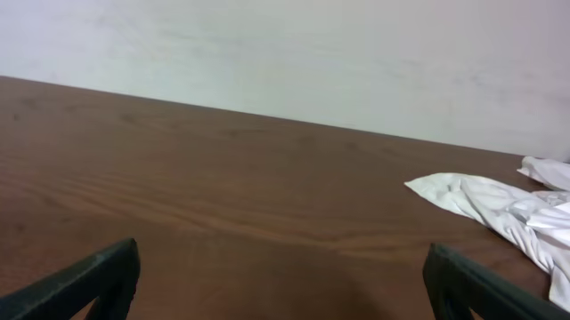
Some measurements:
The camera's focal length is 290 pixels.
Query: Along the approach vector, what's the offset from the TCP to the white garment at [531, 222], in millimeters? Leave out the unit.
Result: 228
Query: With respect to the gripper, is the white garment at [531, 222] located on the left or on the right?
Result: right
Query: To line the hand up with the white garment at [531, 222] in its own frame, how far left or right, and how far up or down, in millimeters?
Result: 315 to the right, then 154 down
